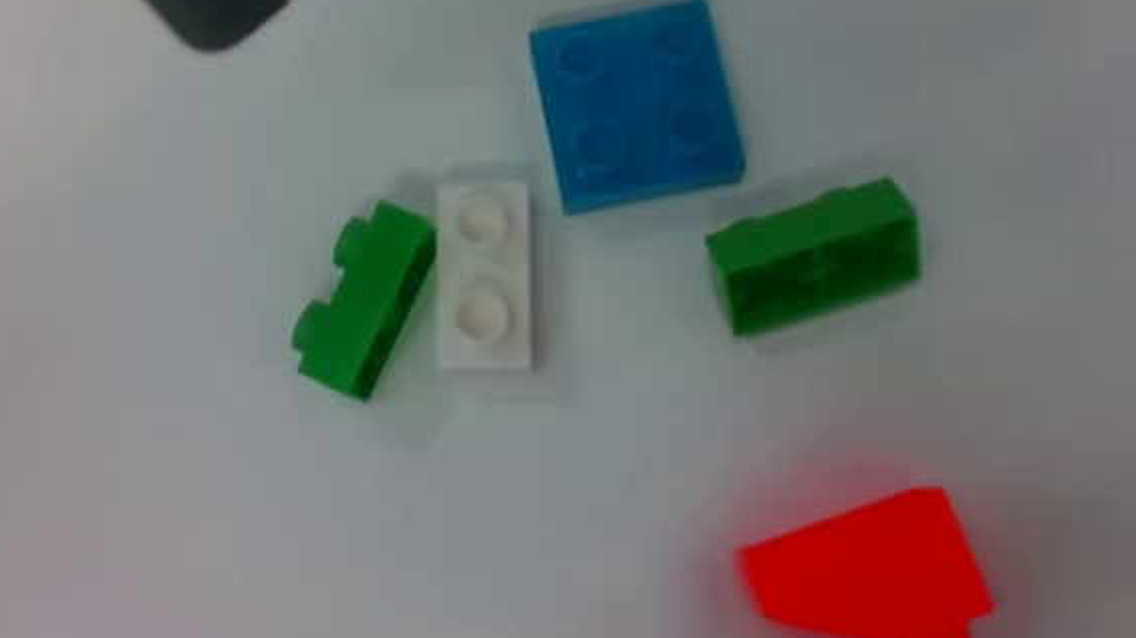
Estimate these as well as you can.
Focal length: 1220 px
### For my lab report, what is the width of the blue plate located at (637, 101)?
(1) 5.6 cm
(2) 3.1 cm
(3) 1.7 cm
2

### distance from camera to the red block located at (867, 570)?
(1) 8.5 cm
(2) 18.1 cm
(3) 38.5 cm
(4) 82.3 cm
2

